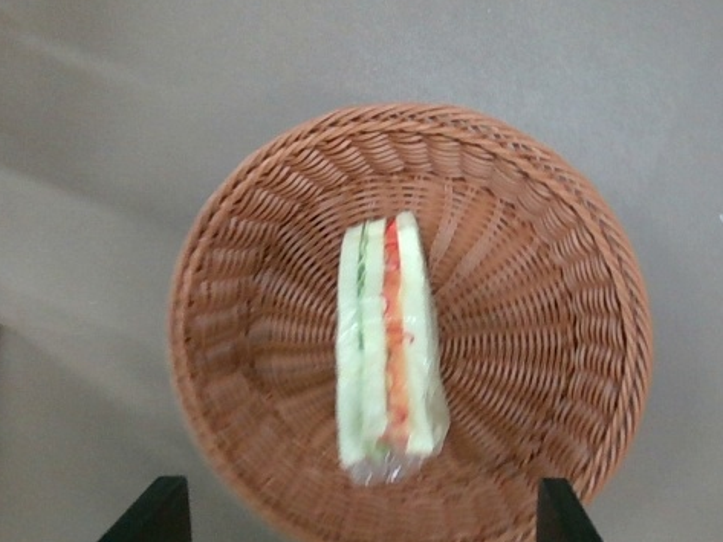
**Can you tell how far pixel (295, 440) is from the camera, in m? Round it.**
0.42

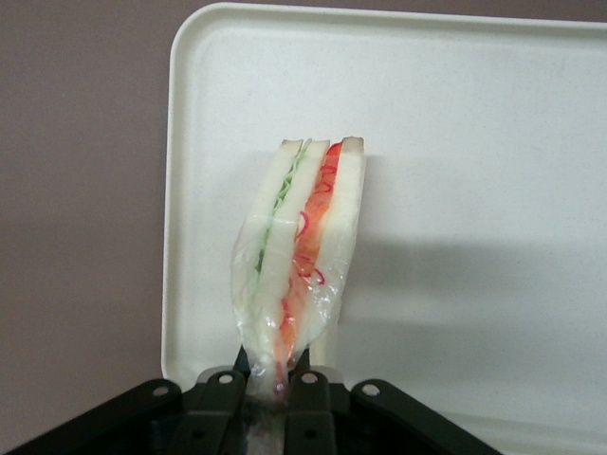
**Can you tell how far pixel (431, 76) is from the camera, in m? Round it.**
0.22

